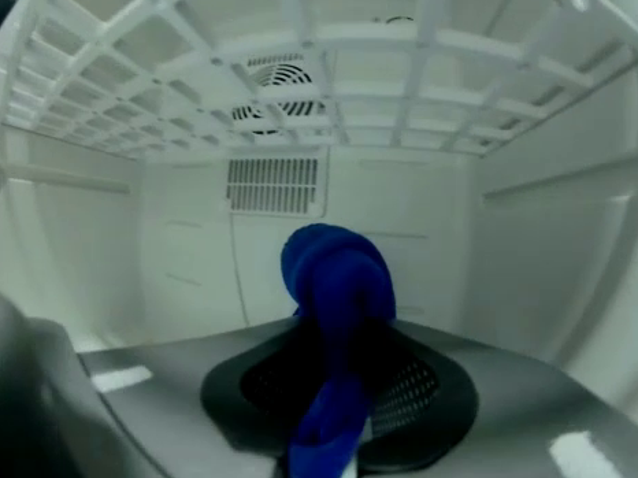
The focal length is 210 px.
Which is the more distant of the blue cloth and the vent seen at <267, 186>?
The farther one is the vent.
Am I right that the vent seen at <267, 186> is wider than 10 cm? Return a boolean.
False
